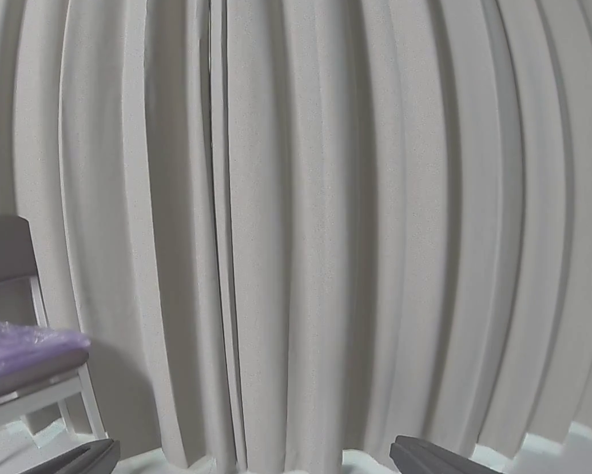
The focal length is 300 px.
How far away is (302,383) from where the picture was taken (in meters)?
0.658

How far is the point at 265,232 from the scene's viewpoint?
61.8cm

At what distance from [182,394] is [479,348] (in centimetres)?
77.7

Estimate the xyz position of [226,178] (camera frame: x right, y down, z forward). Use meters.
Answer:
(-0.140, -0.124, 0.605)

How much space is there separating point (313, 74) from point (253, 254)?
0.400 m

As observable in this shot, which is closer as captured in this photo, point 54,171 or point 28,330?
point 28,330

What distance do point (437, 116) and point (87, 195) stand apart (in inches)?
32.40

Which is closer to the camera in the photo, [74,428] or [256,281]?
[256,281]

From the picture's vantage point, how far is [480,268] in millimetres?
649

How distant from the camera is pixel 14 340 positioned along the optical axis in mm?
465

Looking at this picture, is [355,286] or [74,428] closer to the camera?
[355,286]

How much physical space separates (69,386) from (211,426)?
1.241 feet

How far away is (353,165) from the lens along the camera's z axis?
2.034 feet

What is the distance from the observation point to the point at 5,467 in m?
0.474

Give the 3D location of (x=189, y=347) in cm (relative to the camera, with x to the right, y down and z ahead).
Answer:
(-27.1, 27.7, 68.5)

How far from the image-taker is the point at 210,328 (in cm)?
62.2

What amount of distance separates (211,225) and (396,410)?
2.150 ft

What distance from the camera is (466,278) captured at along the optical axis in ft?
2.139

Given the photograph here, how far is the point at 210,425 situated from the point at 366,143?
80.2cm

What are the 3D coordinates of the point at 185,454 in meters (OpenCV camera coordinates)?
(-0.303, 0.604, 0.645)

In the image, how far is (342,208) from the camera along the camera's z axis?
60.5cm
